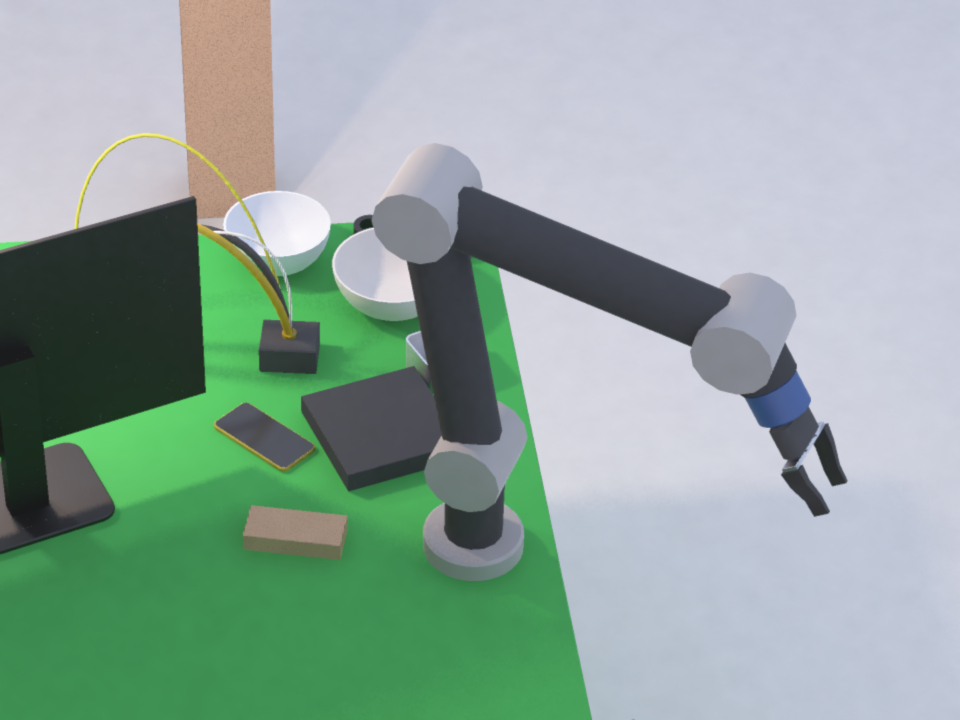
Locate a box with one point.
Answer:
(295, 532)

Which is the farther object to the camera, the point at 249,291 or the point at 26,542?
the point at 249,291

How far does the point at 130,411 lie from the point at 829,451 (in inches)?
38.55

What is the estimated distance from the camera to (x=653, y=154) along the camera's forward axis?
5852mm

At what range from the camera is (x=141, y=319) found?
12.670 ft

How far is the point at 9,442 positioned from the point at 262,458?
1.250 feet

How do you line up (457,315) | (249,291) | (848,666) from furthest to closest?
(848,666), (249,291), (457,315)

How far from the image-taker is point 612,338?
5.405 meters

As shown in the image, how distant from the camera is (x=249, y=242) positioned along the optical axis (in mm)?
4402

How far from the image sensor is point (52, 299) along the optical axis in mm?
3767

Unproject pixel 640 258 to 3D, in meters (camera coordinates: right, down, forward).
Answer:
(0.199, -0.126, 3.547)

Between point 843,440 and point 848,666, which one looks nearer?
point 848,666

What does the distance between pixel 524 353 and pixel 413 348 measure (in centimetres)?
122.0

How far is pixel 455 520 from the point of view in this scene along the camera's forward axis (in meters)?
3.849

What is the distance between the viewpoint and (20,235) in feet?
18.365

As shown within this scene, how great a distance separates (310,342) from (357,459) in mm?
249

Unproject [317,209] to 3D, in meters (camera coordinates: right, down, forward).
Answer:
(-0.249, -0.231, 4.390)

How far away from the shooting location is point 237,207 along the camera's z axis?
14.375 feet
